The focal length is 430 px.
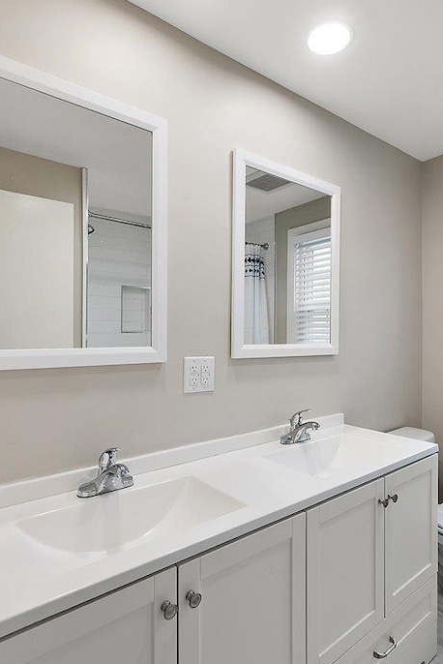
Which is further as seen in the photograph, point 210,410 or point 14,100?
point 210,410

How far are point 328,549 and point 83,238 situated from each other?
119 cm

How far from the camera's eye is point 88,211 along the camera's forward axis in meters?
1.34

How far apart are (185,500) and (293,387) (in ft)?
2.46

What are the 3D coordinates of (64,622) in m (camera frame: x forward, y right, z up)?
(0.78, -0.28, -0.53)

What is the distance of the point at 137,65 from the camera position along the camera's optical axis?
4.68 ft

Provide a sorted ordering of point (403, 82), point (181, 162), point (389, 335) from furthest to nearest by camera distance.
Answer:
point (389, 335), point (403, 82), point (181, 162)

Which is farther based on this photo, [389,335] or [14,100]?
[389,335]

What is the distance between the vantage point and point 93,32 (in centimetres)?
134

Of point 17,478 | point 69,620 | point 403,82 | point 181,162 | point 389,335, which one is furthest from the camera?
point 389,335

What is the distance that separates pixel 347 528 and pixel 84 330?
1017 millimetres

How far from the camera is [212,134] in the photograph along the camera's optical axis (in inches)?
62.9

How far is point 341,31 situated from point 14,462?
5.77 feet

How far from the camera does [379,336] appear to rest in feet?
7.55

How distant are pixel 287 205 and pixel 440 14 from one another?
2.69ft

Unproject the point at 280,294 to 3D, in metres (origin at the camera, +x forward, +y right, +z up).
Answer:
(1.80, 0.25, 0.16)

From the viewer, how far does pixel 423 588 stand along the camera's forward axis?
63.0 inches

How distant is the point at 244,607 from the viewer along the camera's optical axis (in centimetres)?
104

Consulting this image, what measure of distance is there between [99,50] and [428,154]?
2011 mm

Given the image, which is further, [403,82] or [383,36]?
[403,82]

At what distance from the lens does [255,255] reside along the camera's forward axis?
5.64ft

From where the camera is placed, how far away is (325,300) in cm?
198

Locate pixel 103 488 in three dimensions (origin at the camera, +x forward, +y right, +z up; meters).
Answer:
(1.24, -0.33, -0.45)
